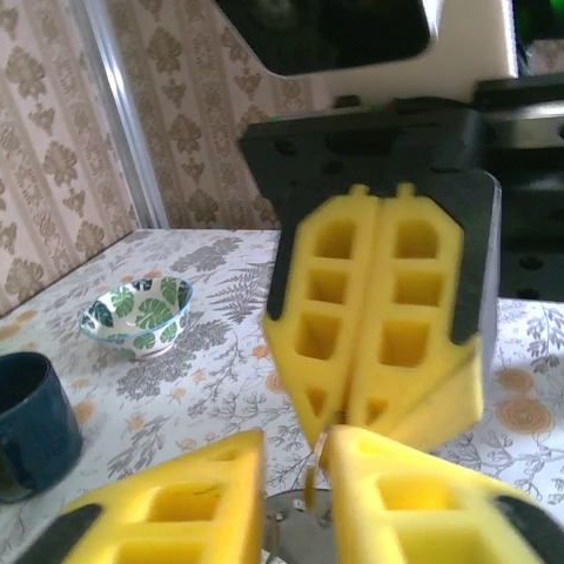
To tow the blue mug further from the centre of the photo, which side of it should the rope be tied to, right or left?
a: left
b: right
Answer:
a
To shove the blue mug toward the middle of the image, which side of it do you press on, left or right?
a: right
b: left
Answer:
b
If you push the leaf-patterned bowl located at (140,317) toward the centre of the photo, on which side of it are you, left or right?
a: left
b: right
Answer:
a
